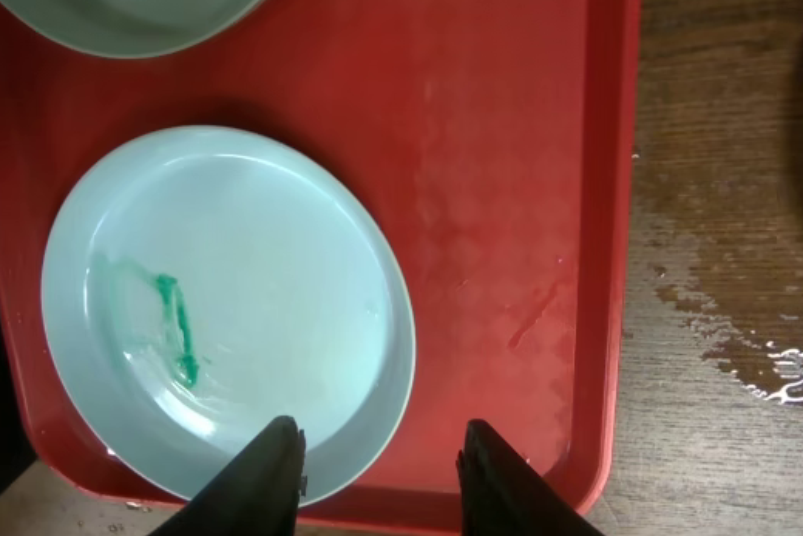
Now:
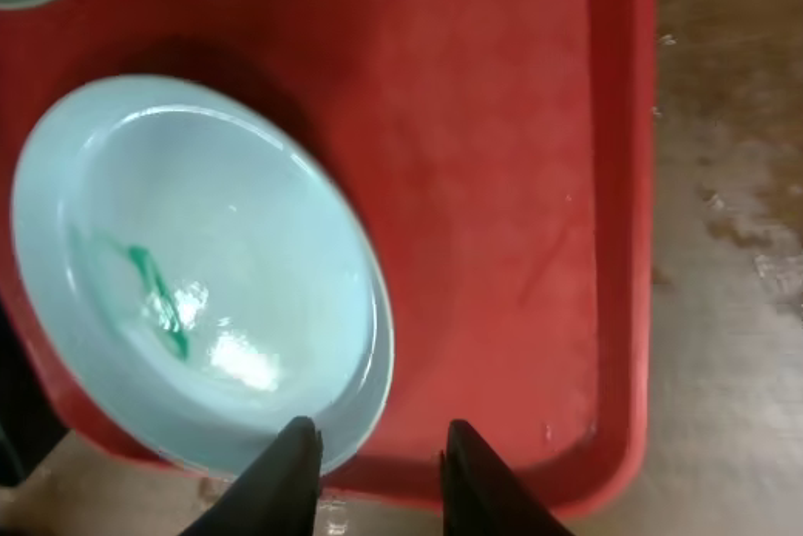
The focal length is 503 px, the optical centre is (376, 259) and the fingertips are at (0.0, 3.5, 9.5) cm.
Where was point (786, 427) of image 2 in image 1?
[711, 459]
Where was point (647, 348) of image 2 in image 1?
[615, 384]
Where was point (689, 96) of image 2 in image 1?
[647, 196]
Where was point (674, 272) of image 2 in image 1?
[632, 326]
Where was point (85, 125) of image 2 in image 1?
[145, 163]
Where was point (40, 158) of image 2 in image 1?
[91, 188]
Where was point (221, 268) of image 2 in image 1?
[242, 302]
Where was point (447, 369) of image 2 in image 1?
[446, 404]
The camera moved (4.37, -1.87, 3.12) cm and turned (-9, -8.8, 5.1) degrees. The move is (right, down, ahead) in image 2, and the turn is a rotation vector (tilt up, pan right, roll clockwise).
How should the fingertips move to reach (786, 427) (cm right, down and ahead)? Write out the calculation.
Same point in image 1: (711, 459)
Lens distortion: small
With the camera's turn undone = (711, 459) rotated by (9, 8.8, -5.1) degrees = (831, 355)
Disparity in y = 355 - 427 = -72 px
Pixels from centre = 355 - 259 = 96 px
Depth = (focal length * move down - pixels from centre * move ahead) / disparity = (503 * (-1.87) - 96 * 3.12) / (-72) = (-940.61 - 299.52) / (-72) = -1240.13 / (-72) = 17.2 cm
Right of the camera ~ 14.2 cm
Down from the camera ~ 5.8 cm
Offset = (right, down, depth) - fingertips = (14.2, 5.8, 17.2) - (0.0, 3.5, 9.5) = (14.2, 2.3, 7.7) cm
Is that point where the fingertips would close? no
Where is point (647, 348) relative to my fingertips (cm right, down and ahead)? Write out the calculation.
Same point in image 1: (615, 384)
Lens distortion: small
With the camera's turn undone = (615, 384) rotated by (9, 8.8, -5.1) degrees = (718, 284)
Disparity in x = 718 - 647 = 71 px
Pixels from centre = 718 - 376 = 342 px
Depth = (focal length * move right - pixels from centre * move ahead) / disparity = (503 * 4.37 - 342 * 3.12) / 71 = (2198.11 - 1067.04) / 71 = 1131.07 / 71 = 15.9 cm
Right of the camera = (x - centre x) * depth / focal length = (647 - 376) * 15.9 / 503 = 8.6 cm
Down from the camera = (y - centre y) * depth / focal length = (348 - 259) * 15.9 / 503 = 2.8 cm
Offset = (right, down, depth) - fingertips = (8.6, 2.8, 15.9) - (0.0, 3.5, 9.5) = (8.6, -0.7, 6.4) cm
Is that point where the fingertips would close? no
